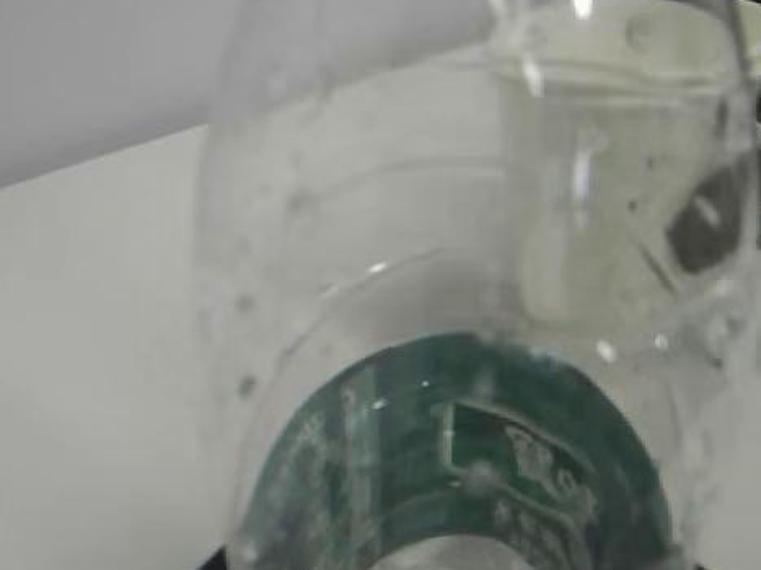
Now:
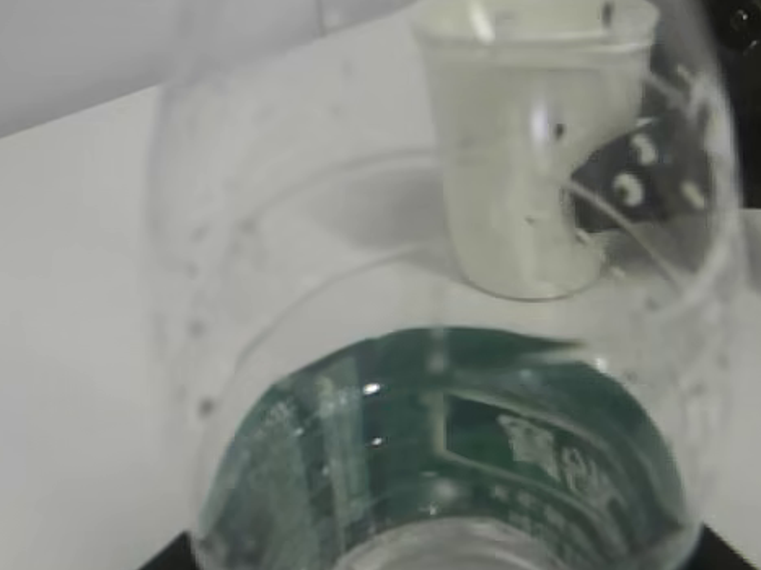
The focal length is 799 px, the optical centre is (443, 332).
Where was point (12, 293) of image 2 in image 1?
[19, 337]
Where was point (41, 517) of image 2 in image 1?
out of view
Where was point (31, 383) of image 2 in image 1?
[42, 431]
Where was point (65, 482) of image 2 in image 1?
[79, 536]
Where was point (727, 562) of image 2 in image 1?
on the gripper
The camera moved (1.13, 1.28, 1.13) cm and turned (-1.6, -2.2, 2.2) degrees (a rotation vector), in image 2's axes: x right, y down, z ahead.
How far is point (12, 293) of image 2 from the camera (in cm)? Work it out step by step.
Same point in image 1: (19, 337)
Lens distortion: small
Without the rotation = (19, 337) rotated by (1.6, 2.2, -2.2) degrees = (58, 330)
Shift in x = 58 - 12 = 46 px
Pixels from centre = 58 - 443 = -385 px
Depth = (focal length * move right - pixels from centre * move ahead) / shift = (799 * 1.13 - (-385) * 1.13) / 46 = (902.87 - (-435.05)) / 46 = 1337.92 / 46 = 29.1 cm
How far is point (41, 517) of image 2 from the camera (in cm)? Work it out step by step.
Same point in image 1: out of view, so can't triangulate
Depth by eye: about 19.9 cm
